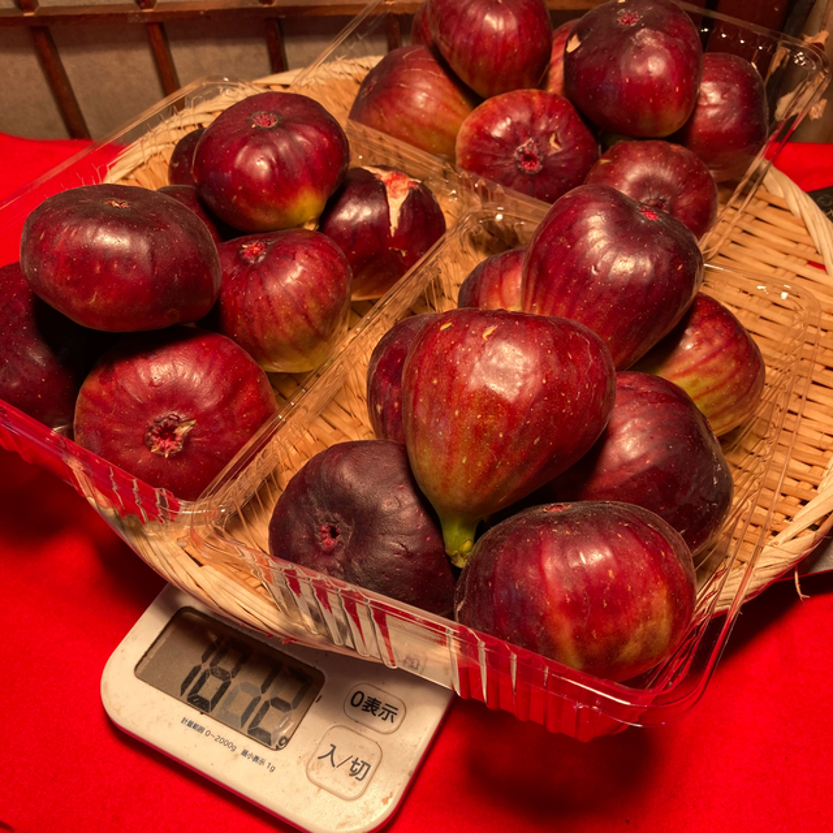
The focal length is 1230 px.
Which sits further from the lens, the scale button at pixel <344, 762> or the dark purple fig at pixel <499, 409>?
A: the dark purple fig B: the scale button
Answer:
B: the scale button
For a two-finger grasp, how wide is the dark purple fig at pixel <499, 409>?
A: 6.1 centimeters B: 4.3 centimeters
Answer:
A: 6.1 centimeters
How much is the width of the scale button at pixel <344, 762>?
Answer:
2.3 centimeters
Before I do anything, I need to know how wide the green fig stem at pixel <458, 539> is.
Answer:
0.9 centimeters
